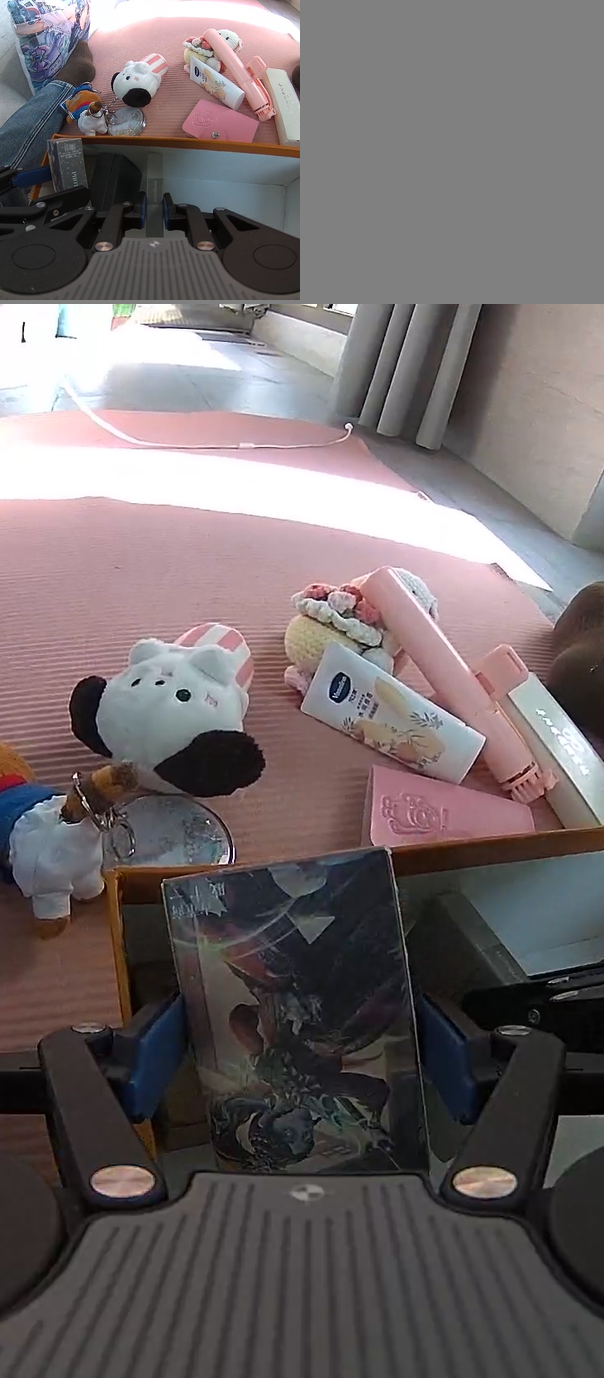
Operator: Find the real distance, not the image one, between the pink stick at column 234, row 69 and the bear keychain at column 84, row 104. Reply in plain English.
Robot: Straight line: 0.263 m.
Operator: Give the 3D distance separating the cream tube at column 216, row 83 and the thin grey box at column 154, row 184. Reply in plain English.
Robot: Roughly 0.200 m.
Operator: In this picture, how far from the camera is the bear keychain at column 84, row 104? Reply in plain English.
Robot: Close to 0.292 m.
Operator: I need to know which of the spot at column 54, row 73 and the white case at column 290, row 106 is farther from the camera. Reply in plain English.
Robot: That's the spot at column 54, row 73.
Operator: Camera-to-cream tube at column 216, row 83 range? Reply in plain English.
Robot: Around 0.240 m.
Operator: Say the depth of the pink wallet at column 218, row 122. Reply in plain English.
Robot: The pink wallet at column 218, row 122 sits about 0.231 m away.
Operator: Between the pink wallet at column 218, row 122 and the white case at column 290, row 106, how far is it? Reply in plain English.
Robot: Roughly 0.127 m.
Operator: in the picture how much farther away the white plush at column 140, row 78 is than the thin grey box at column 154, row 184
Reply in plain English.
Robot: About 0.137 m further away.
